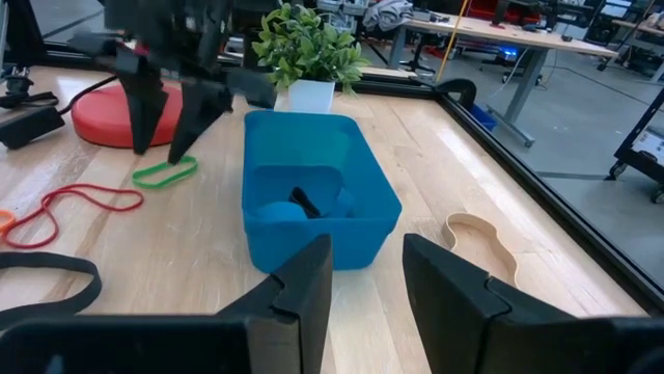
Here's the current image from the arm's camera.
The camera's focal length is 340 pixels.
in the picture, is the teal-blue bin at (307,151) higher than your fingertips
Yes.

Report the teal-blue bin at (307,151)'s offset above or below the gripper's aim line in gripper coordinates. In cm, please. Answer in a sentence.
It's 4.5 cm down in the gripper's frame.

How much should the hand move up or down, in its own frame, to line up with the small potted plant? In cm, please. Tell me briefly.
Approximately 6.5 cm up.

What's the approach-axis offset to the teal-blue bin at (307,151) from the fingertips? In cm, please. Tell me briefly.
About 30.7 cm, forward only.

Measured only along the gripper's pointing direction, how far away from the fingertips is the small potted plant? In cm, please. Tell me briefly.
The small potted plant: 38.0 cm.

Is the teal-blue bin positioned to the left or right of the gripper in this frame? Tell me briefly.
Left, I think.

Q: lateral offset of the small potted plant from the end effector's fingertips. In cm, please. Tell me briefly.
Should be 4.0 cm to the left.

